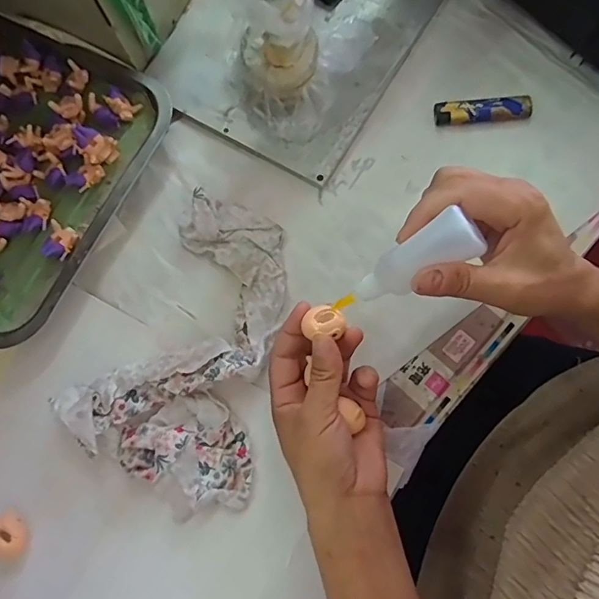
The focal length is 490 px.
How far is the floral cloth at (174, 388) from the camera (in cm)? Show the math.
Opposite edges: (278, 224), (136, 476)
True size ~ 22.6 cm
Size in pixels = sqrt((278 - 136)**2 + (476 - 224)**2) = 289 px
Depth = focal length * true size / size in pixels = 490 * 22.6 / 289 = 38.3 cm
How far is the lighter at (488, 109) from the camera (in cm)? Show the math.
Opposite edges: (433, 115), (532, 107)
True size ~ 8.5 cm
Size in pixels = sqrt((532 - 433)**2 + (115 - 107)**2) = 99 px
Depth = focal length * true size / size in pixels = 490 * 8.5 / 99 = 42.1 cm
